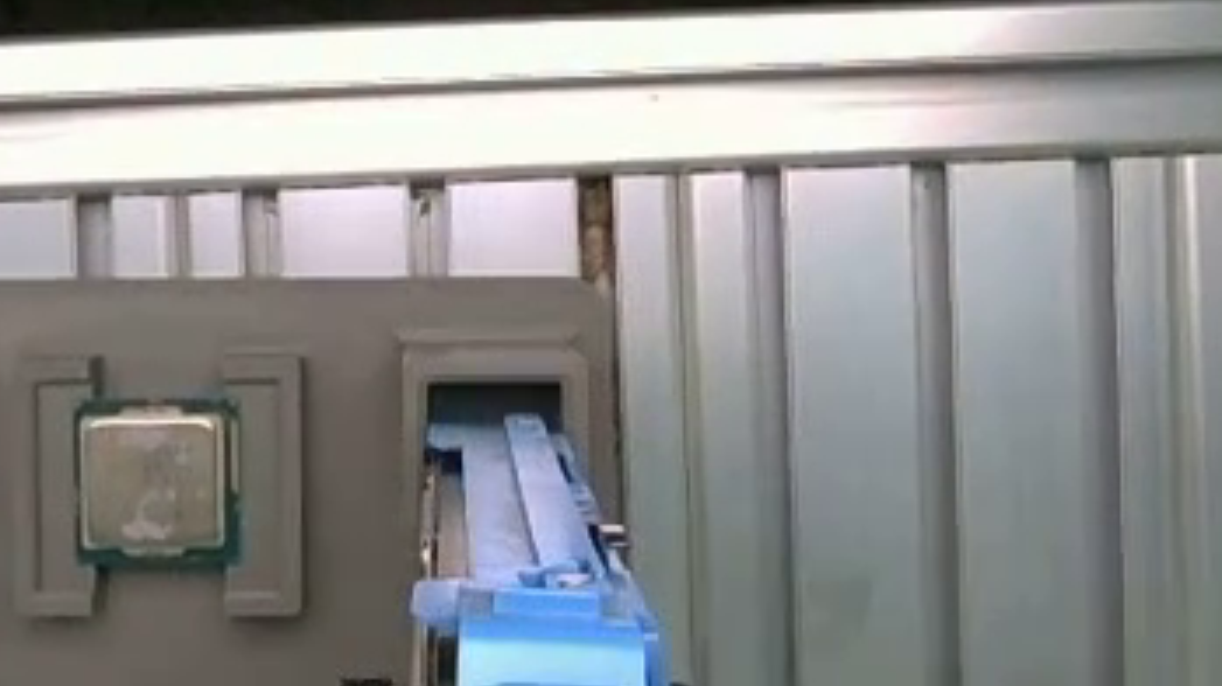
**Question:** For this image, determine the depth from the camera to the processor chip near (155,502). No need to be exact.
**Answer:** 31 cm

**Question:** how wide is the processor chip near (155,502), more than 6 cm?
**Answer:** Nope

